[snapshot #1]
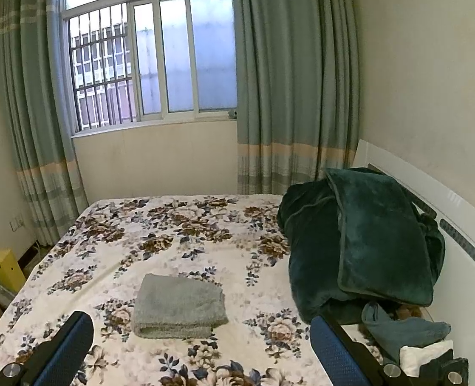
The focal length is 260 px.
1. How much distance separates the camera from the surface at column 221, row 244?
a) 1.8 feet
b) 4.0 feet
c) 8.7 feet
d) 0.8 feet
b) 4.0 feet
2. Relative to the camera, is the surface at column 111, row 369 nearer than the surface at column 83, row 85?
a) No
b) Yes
b) Yes
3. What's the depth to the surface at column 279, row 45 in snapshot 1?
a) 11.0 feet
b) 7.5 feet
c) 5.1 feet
c) 5.1 feet
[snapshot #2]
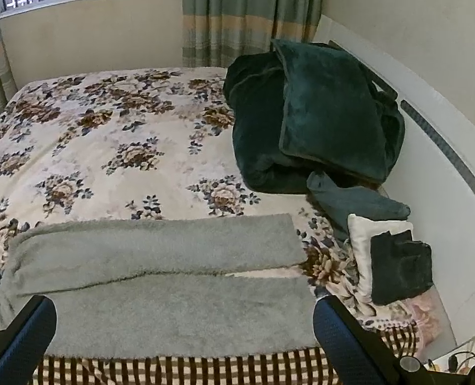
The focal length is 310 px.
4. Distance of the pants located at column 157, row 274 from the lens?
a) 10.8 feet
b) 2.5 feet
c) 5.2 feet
b) 2.5 feet
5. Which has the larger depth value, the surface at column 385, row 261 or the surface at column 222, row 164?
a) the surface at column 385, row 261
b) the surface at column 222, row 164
b) the surface at column 222, row 164
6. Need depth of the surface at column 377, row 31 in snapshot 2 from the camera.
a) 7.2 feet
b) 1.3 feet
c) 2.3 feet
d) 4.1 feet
d) 4.1 feet
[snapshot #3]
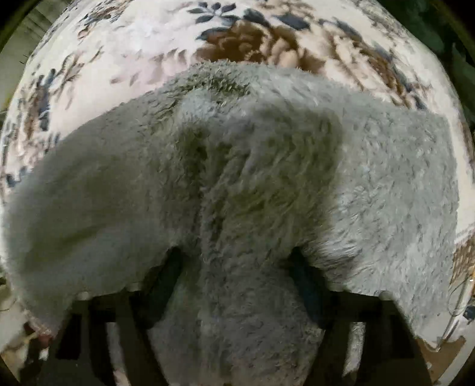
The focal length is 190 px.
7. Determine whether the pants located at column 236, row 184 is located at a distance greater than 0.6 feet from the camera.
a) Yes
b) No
b) No
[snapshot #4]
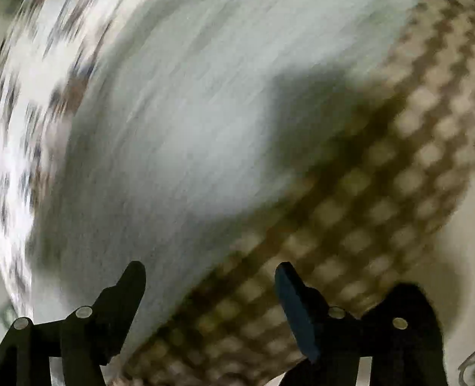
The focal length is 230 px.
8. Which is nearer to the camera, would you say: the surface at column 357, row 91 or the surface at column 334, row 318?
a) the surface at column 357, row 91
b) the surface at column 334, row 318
b) the surface at column 334, row 318
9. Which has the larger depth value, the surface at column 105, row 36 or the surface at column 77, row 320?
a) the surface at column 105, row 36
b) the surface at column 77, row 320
a) the surface at column 105, row 36
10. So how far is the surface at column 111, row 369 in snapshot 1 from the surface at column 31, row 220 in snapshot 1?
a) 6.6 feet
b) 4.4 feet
a) 6.6 feet
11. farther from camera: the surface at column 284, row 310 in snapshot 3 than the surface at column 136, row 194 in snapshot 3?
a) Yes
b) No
b) No
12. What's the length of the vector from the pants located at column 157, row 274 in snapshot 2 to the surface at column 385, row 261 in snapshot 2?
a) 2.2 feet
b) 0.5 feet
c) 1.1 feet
a) 2.2 feet
